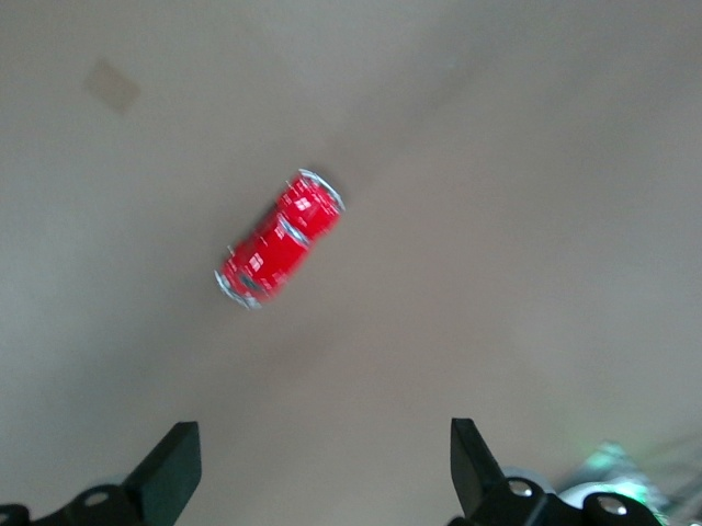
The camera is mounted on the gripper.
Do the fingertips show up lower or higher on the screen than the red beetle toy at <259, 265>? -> lower
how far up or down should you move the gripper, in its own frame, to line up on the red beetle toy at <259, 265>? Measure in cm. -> 5.0 cm up
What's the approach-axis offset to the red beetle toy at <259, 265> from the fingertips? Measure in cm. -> roughly 16.3 cm
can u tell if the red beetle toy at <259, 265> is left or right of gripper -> left
